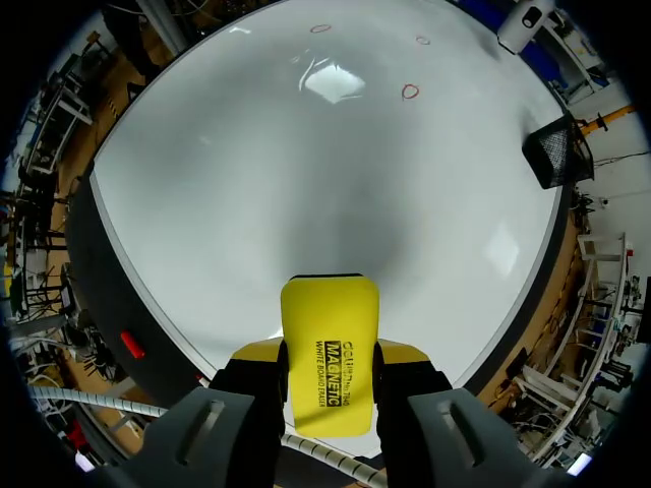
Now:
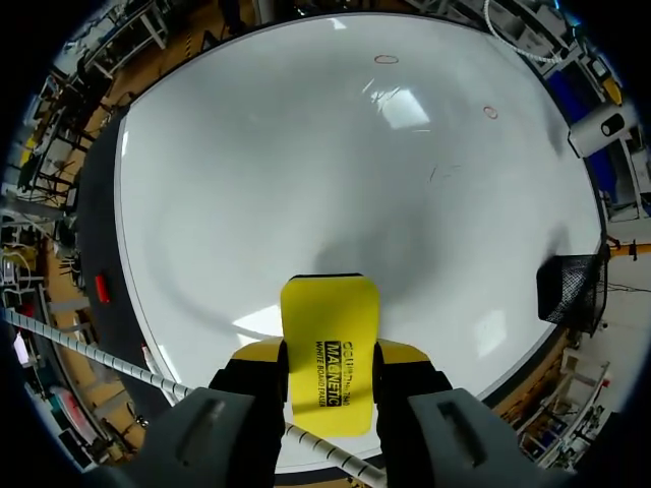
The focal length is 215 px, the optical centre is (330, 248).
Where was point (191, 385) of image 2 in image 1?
hidden
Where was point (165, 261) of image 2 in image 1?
[192, 268]
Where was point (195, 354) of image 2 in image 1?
hidden
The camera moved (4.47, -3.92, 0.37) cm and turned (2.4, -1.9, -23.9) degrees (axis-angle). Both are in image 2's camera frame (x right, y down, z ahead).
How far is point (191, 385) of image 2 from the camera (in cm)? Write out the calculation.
Same point in image 1: hidden, so can't triangulate
Estimated depth ≈ 15.7 cm
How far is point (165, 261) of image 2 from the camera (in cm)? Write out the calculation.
Same point in image 1: (192, 268)
Lens distortion: too large to triangulate
Estimated depth ≈ 16.3 cm
